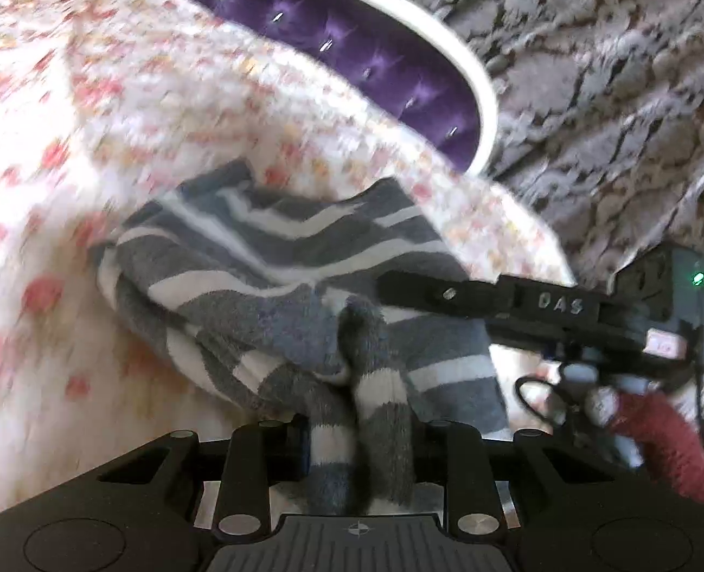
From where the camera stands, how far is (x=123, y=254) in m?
0.141

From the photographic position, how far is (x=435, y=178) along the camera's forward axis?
22.10 inches

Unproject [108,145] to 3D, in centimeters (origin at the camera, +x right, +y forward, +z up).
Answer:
(-14.7, 20.2, 8.7)

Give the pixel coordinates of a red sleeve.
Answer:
[660,429]

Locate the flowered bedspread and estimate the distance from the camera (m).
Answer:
[37, 167], 0.169 m

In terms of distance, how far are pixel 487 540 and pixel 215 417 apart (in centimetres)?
12.9

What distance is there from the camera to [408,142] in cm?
59.4

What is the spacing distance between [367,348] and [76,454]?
0.114 m

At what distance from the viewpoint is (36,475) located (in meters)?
0.097

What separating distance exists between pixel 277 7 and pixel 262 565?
2.184 feet

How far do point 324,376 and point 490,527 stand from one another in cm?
6.7

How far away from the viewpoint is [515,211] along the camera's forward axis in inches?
28.97

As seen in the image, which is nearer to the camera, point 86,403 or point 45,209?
point 86,403

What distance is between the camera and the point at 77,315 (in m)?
0.147

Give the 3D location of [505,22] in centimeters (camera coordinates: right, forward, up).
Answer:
(27.1, 57.7, 48.1)

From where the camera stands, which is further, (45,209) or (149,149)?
(149,149)

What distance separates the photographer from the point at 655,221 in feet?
2.143

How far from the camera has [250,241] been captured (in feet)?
0.690

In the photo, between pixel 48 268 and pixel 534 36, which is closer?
pixel 48 268
